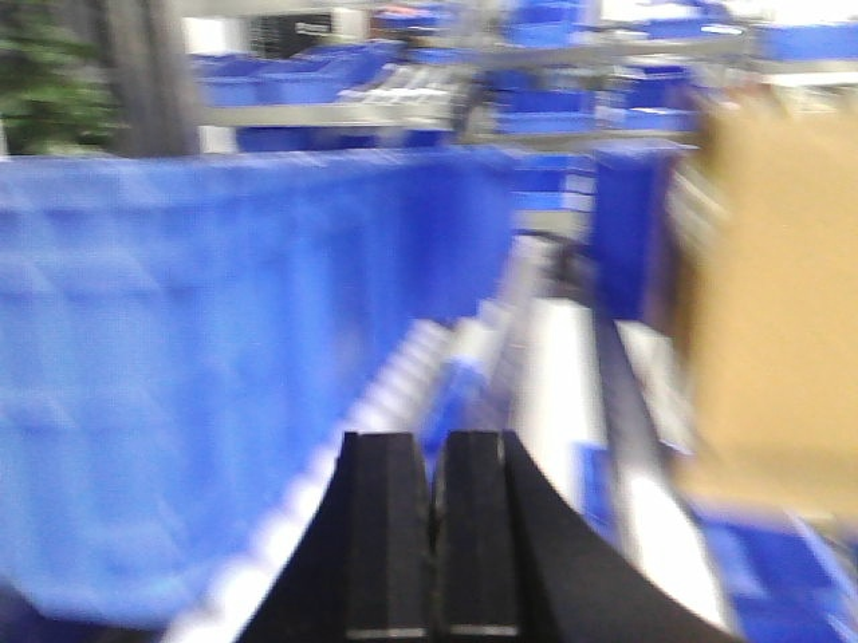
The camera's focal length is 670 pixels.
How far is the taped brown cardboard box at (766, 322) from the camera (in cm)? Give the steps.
Real size ≈ 17.1 cm
Edges: (766, 99), (766, 505)
Size in pixels = 505 − 99 = 406 px
Distance = focal length × real size / size in pixels = 670 × 17.1 / 406 = 28.2 cm
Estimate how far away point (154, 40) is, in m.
0.868
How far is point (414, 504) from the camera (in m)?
0.091
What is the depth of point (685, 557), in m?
0.314
